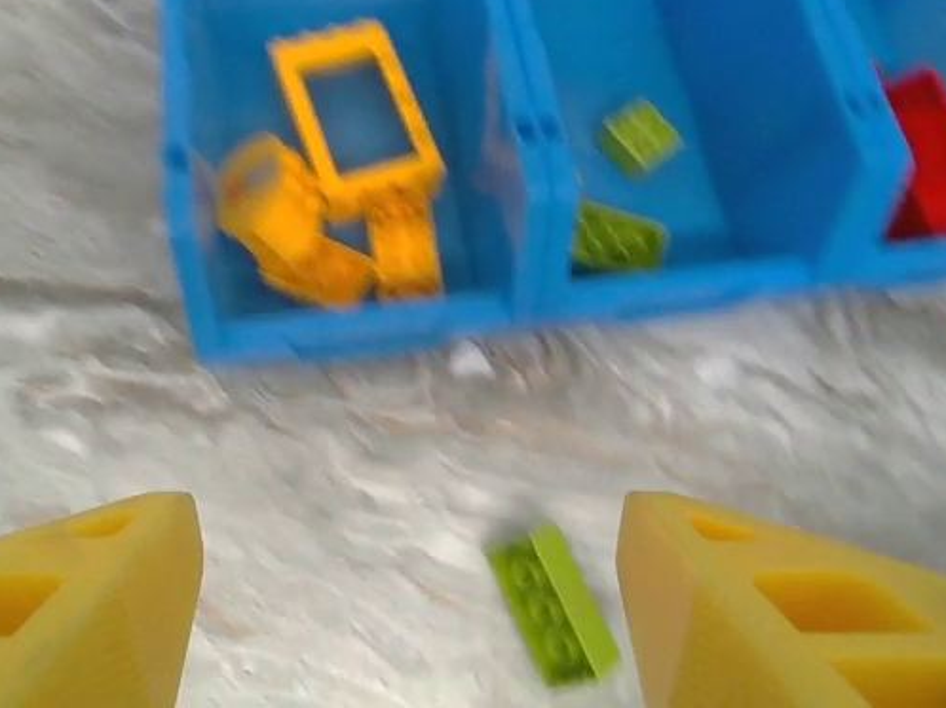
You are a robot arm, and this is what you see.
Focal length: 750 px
Input: On which side should I place a label so it stays clear of the orange legos seen at (295,230), left or right?
Output: right
Input: Leave the rightmost of the two items and take the other. Which one gets taken, the green legos seen at (641,135) or the orange legos seen at (295,230)?
Output: the orange legos
